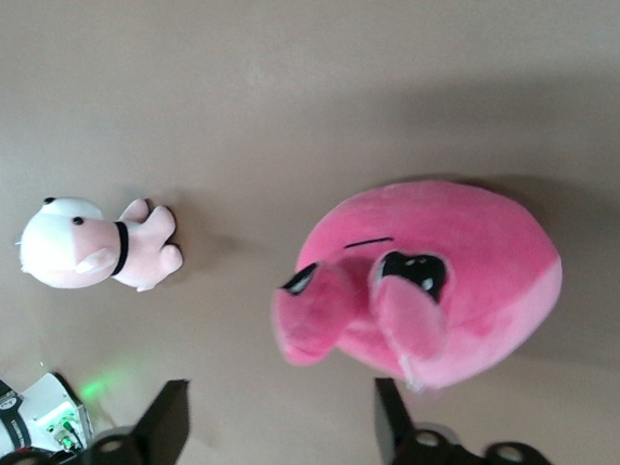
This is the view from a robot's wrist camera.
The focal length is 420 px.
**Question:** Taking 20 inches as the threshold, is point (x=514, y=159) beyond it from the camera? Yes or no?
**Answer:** no

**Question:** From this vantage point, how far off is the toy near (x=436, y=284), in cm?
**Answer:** The depth is 21.9 centimetres.

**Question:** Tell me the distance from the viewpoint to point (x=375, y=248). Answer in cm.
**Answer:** 25.5 centimetres or so.

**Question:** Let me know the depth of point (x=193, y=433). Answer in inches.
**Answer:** The camera is 29.8 inches from point (x=193, y=433).

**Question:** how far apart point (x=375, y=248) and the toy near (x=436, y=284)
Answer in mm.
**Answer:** Estimated: 47 millimetres.

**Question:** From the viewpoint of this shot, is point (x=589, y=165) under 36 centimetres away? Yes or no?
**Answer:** yes

